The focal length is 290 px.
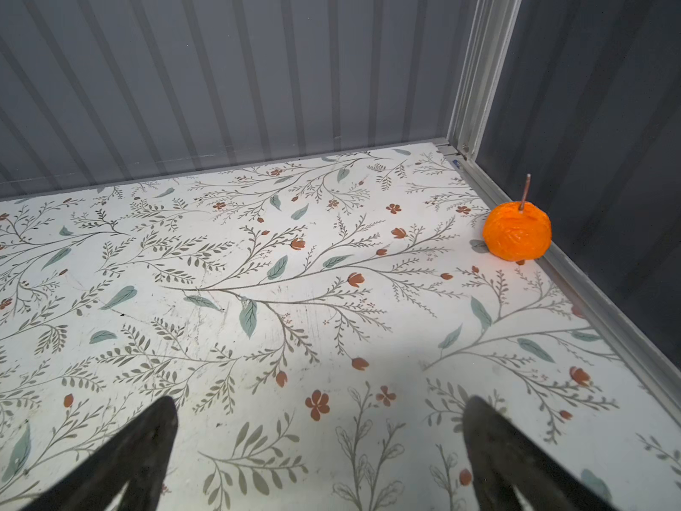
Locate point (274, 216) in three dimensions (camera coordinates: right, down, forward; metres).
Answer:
(-0.078, -0.043, 0.329)

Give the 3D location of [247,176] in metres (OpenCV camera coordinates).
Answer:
(-0.130, -0.103, 0.391)

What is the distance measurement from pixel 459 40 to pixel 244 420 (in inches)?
18.90

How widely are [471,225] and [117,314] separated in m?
0.35

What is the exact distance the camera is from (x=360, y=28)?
14.29 inches

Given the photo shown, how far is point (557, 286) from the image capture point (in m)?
0.25

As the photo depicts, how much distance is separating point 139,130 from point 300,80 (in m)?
0.24

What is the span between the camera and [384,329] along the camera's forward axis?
229 millimetres

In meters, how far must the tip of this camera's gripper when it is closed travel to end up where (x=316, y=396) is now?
0.11

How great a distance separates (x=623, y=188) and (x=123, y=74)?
0.56 metres

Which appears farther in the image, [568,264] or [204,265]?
[568,264]

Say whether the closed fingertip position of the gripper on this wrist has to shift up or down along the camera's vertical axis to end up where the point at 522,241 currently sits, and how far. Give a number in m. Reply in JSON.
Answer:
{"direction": "up", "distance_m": 0.060}

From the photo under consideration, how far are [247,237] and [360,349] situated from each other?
0.17 m

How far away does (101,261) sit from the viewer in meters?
0.29

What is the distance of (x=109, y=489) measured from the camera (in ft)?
0.21

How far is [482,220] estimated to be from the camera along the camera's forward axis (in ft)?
1.02

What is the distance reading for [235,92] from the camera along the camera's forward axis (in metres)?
0.38

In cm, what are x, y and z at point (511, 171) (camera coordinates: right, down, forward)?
(22.9, -10.7, 40.1)

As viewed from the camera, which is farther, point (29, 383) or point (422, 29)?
point (422, 29)

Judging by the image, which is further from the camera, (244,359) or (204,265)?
(204,265)

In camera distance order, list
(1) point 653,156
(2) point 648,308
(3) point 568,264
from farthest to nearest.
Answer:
1. (3) point 568,264
2. (2) point 648,308
3. (1) point 653,156

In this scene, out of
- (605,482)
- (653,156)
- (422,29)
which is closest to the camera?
(605,482)

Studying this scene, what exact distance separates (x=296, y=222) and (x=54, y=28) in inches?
13.91

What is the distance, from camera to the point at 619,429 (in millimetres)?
182

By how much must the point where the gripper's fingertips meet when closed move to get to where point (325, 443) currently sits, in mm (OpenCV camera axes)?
(-2, 59, 83)

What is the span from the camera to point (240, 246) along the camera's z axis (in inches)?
11.69

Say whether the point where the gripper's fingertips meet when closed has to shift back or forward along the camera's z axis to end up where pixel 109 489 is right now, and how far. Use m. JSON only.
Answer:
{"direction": "back", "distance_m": 0.032}
